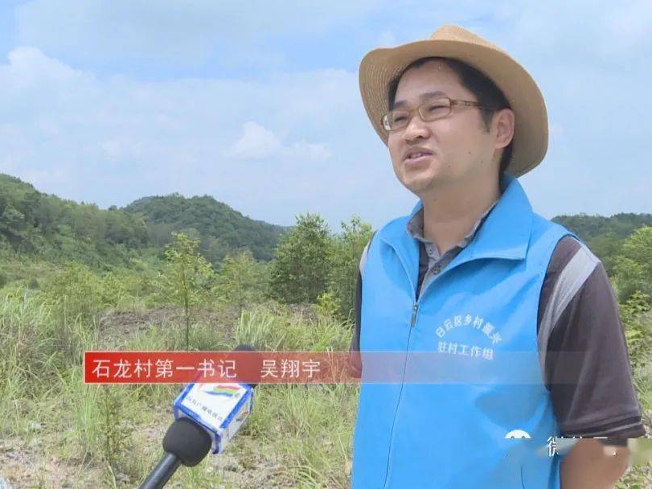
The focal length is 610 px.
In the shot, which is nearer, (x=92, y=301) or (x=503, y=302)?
(x=503, y=302)

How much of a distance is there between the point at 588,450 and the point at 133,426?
3.24 m

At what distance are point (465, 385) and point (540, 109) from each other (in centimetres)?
75

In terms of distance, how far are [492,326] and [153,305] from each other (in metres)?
6.98

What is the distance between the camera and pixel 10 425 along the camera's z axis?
379 centimetres

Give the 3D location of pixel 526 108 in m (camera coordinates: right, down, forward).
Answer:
(0.52, -0.35, 1.60)

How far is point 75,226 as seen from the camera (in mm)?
72213

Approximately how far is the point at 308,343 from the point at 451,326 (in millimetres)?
4546

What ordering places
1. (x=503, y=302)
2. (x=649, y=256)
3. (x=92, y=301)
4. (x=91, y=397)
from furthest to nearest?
(x=649, y=256) > (x=92, y=301) > (x=91, y=397) > (x=503, y=302)

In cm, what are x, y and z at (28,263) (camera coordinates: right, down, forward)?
(-2535, 161, 5045)

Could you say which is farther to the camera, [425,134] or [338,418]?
[338,418]

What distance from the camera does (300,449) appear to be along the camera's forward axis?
11.5 feet

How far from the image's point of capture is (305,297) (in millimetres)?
9606

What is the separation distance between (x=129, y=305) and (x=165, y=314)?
139 centimetres

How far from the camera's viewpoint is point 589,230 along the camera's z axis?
21.2 metres

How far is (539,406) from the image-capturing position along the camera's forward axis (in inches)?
49.2

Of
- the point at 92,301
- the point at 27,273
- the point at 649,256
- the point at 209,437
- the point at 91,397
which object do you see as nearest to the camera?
the point at 209,437

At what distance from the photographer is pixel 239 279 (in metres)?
6.64

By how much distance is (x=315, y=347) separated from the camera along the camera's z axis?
18.6ft

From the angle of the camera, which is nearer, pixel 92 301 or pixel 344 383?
pixel 344 383

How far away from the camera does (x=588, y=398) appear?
1.18 metres

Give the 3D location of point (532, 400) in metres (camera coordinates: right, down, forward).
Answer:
(0.41, 0.31, 1.25)

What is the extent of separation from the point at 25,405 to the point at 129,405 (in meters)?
0.74
